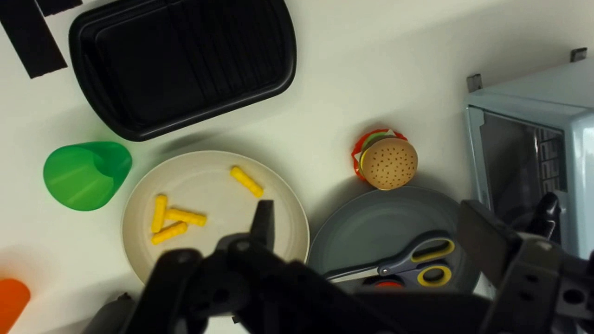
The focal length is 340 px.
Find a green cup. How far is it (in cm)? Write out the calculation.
Pixel: (78, 178)
Edge pixels: (87, 142), (87, 211)
Size in the image = 211 − 142 = 69 px
Physical size ≈ 8.2 cm
Depth = focal length × physical size / size in the image = 340 × 8.2 / 69 = 40.4 cm
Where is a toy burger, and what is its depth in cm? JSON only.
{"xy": [390, 162], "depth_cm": 40.4}
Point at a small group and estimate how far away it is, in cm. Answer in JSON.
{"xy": [185, 216], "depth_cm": 46.7}
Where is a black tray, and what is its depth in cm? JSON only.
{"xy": [185, 60], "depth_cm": 41.7}
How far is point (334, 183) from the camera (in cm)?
47.7
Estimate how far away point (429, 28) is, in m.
0.420
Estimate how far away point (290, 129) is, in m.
0.452
